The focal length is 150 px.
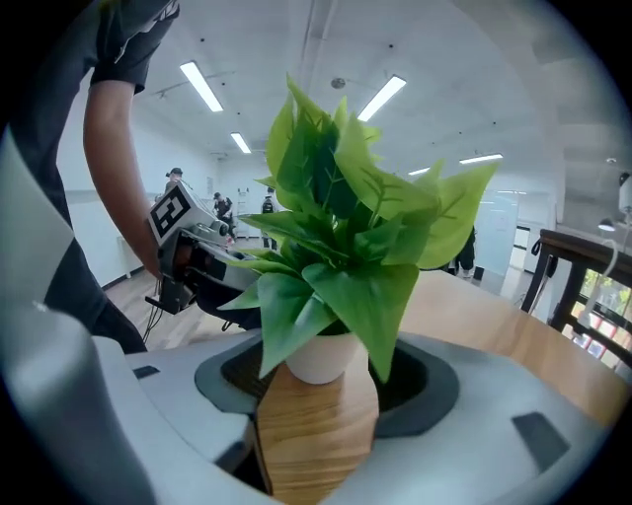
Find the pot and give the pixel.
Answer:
(321,357)

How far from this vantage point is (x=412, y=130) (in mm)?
3081

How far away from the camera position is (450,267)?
149.2cm
